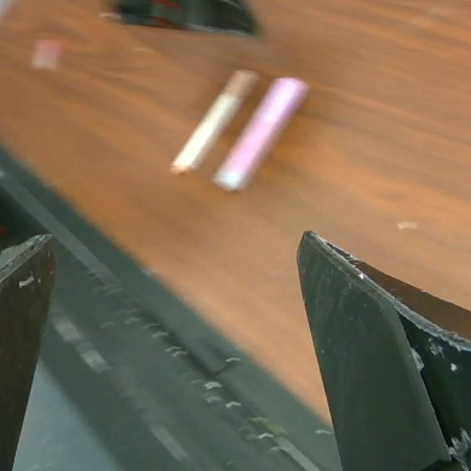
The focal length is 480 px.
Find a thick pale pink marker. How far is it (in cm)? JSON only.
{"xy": [286, 92], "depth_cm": 44.1}
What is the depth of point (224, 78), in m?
0.50
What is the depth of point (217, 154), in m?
0.47
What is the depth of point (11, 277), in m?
0.11
